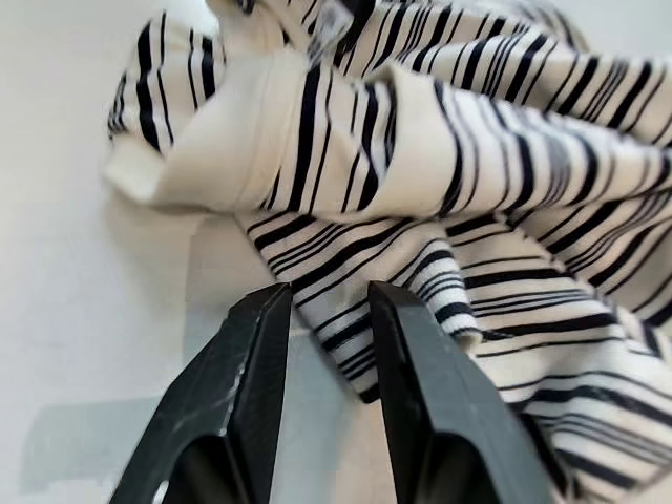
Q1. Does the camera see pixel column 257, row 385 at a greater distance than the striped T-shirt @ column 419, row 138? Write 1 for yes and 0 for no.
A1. 0

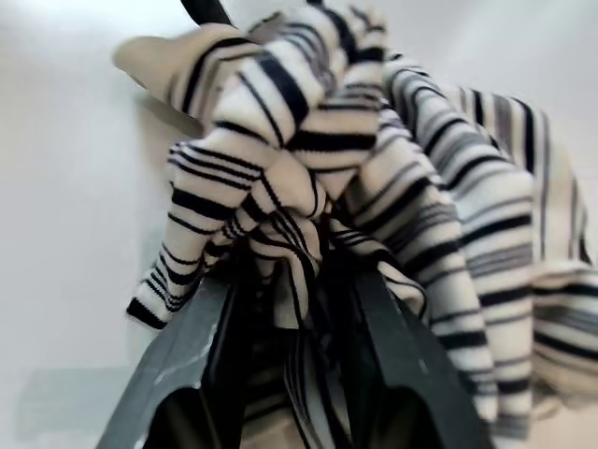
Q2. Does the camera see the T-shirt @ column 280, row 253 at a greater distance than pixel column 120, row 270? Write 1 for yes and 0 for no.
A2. 0

